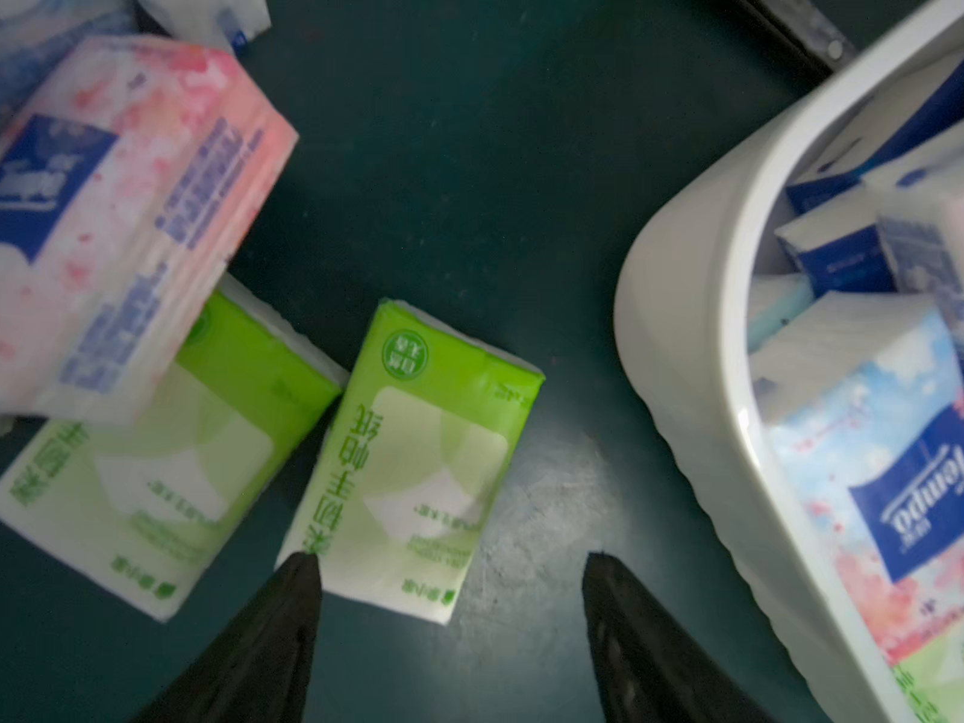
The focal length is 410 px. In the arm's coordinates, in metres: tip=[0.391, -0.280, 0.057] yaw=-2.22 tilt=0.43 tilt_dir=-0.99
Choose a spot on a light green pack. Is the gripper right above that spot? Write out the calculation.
Light green pack: pixel (419, 462)
Where the gripper would land: (445, 541)
Gap right in the image ≈ -0.007 m
Gap up in the image ≈ 0.021 m
Image right, in the arm's axes = (cos(yaw), sin(yaw)) = (cos(-2.22), sin(-2.22)) = (-0.605, -0.797)
Image up, in the arm's axes = (-sin(yaw), cos(yaw)) = (0.797, -0.605)
Move = gap right × image right + gap up × image up = -0.007 × (-0.605, -0.797) + 0.021 × (0.797, -0.605) = (0.021, -0.007) m
Target = tip + move = (0.391, -0.280) + (0.021, -0.007) = (0.412, -0.287) m
Distance to move = √(0.021² + (-0.007)²) = 0.022 m
Lined up (within 0.02 m)? 0.022 ≥ 0.02, so no
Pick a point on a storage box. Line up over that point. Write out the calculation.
Storage box: pixel (690, 387)
Where the gripper would land: (445, 541)
Gap right in the image ≈ 0.050 m
Gap up in the image ≈ 0.043 m
Image right, in the arm's axes = (cos(yaw), sin(yaw)) = (cos(-2.22), sin(-2.22)) = (-0.605, -0.797)
Image up, in the arm's axes = (-sin(yaw), cos(yaw)) = (0.797, -0.605)
Move = gap right × image right + gap up × image up = 0.050 × (-0.605, -0.797) + 0.043 × (0.797, -0.605) = (0.004, -0.066) m
Target = tip + move = (0.391, -0.280) + (0.004, -0.066) = (0.395, -0.346) m
Distance to move = √(0.004² + (-0.066)²) = 0.066 m
Lined up before the move (within 0.02 m)? 0.066 ≥ 0.02, so no
